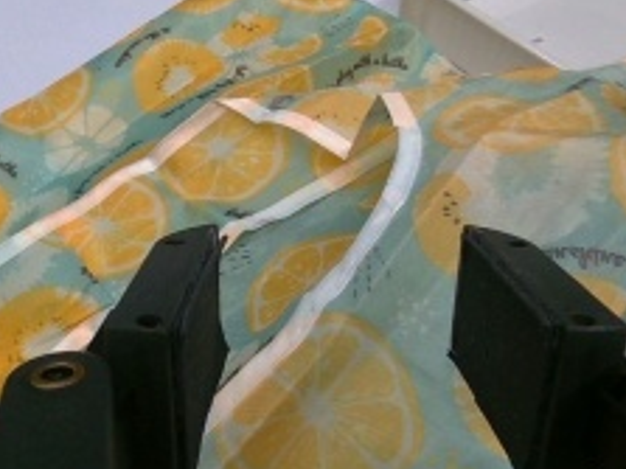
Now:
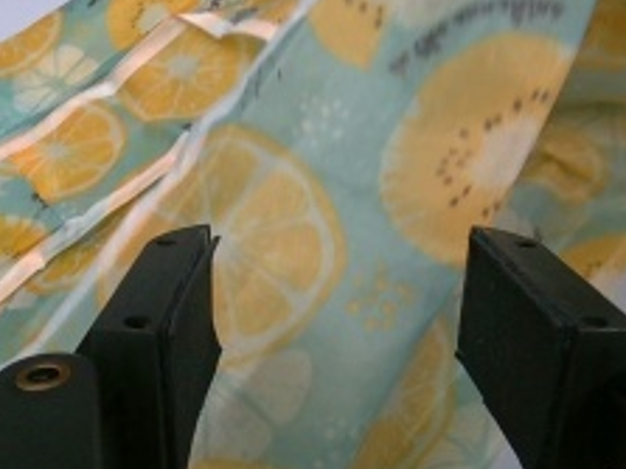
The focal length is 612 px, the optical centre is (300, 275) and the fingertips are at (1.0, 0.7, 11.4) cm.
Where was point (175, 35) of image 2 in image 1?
[214, 118]
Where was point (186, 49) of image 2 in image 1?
[225, 131]
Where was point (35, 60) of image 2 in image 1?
[65, 119]
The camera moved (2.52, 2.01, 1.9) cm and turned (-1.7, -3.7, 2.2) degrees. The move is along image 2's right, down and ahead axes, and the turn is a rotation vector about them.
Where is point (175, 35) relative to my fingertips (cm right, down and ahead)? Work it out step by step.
Match in image 1: (214, 118)
Lens distortion: small
With the camera's turn undone = (214, 118) rotated by (1.7, 3.7, -2.2) degrees = (247, 102)
Shift in x = 247 - 175 = 72 px
Pixels from centre = 247 - 300 = -53 px
Depth = (focal length * move right - pixels from centre * move ahead) / shift = (612 * 2.52 - (-53) * 1.9) / 72 = (1542.24 - (-100.7)) / 72 = 1642.94 / 72 = 22.8 cm
Right of the camera = (x - centre x) * depth / focal length = (175 - 300) * 22.8 / 612 = -4.7 cm
Down from the camera = (y - centre y) * depth / focal length = (35 - 275) * 22.8 / 612 = -8.9 cm
From the fingertips = (right, down, depth) - fingertips = (-4.7, -8.9, 22.8) - (1.0, 0.7, 11.4) = (-5.7, -9.6, 11.4) cm
Between the fingers? no
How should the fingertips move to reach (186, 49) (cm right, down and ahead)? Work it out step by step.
Match in image 1: (225, 131)
Lens distortion: small
With the camera's turn undone = (225, 131) rotated by (1.7, 3.7, -2.2) degrees = (259, 115)
Shift in x = 259 - 186 = 73 px
Pixels from centre = 259 - 300 = -41 px
Depth = (focal length * move right - pixels from centre * move ahead) / shift = (612 * 2.52 - (-41) * 1.9) / 73 = (1542.24 - (-77.9)) / 73 = 1620.14 / 73 = 22.2 cm
Right of the camera = (x - centre x) * depth / focal length = (186 - 300) * 22.2 / 612 = -4.1 cm
Down from the camera = (y - centre y) * depth / focal length = (49 - 275) * 22.2 / 612 = -8.2 cm
From the fingertips = (right, down, depth) - fingertips = (-4.1, -8.2, 22.2) - (1.0, 0.7, 11.4) = (-5.1, -8.9, 10.8) cm
Between the fingers? no
